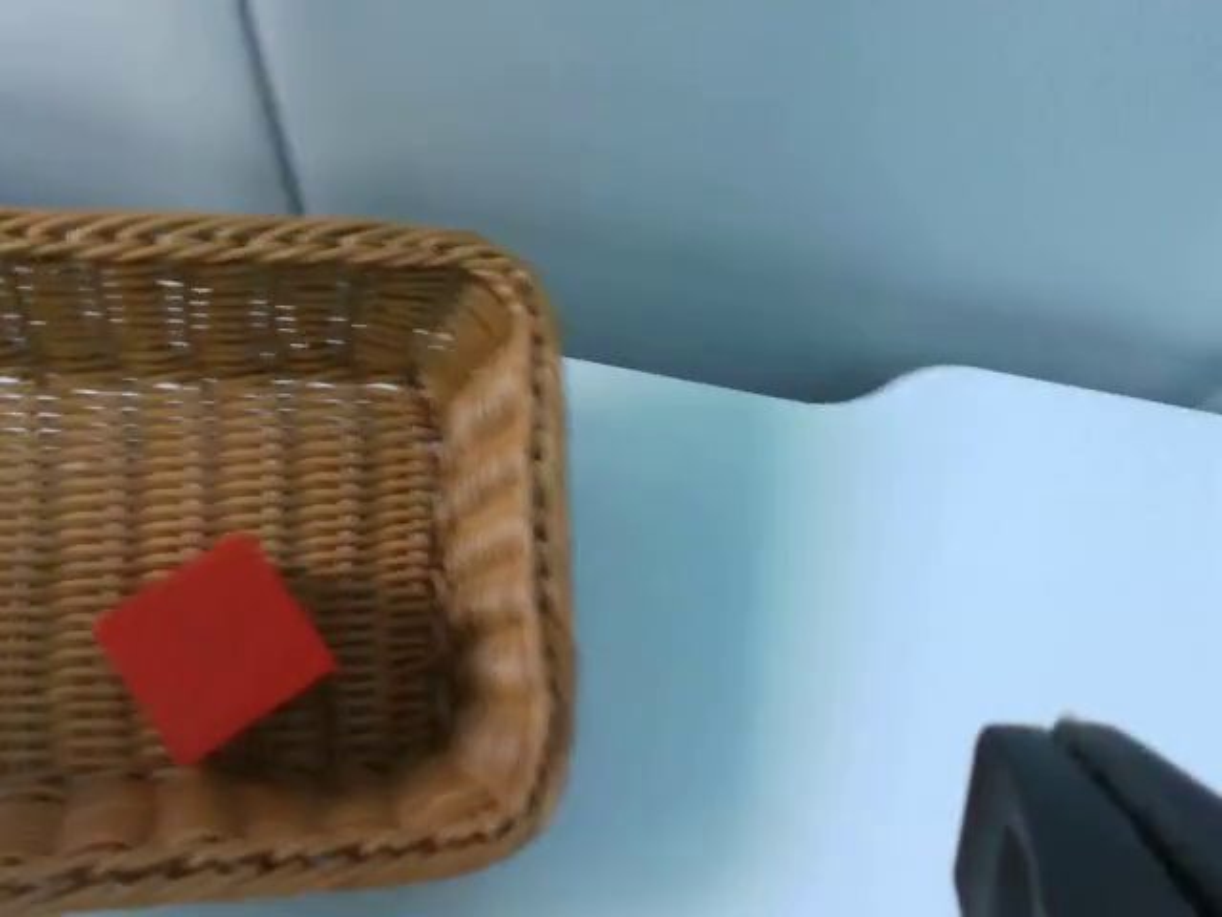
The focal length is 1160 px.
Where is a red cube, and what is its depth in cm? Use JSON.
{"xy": [214, 644], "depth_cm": 33.0}
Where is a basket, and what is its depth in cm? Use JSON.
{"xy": [333, 390], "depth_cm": 40.5}
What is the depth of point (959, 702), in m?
0.436
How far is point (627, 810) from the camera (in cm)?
41.2
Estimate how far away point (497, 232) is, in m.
0.488
